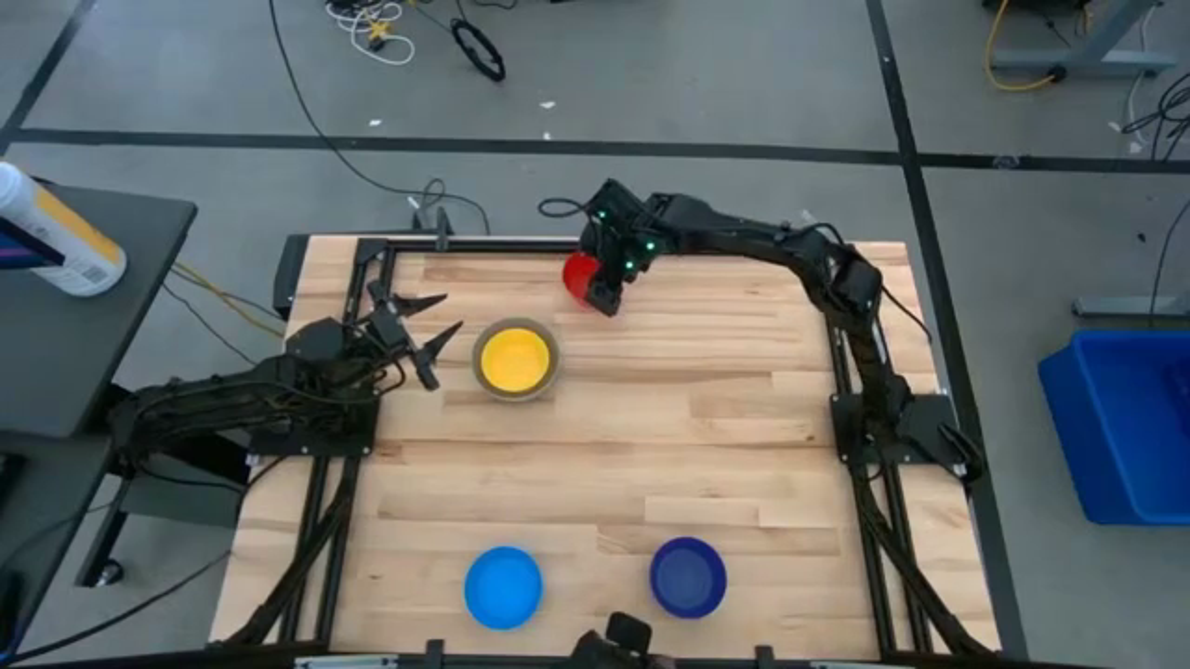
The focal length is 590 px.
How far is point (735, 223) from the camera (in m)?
0.789
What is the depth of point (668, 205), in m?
0.832
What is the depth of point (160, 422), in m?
0.817
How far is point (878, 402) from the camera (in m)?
0.895
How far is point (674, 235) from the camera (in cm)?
81.6
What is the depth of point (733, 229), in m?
0.785
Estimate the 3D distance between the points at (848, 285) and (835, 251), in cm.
4.9
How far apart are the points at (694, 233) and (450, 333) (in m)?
0.387
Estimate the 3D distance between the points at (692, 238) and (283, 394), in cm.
60.4
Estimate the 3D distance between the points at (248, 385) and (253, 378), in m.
0.012
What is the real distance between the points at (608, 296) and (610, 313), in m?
0.026
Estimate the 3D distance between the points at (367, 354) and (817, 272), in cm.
61.8
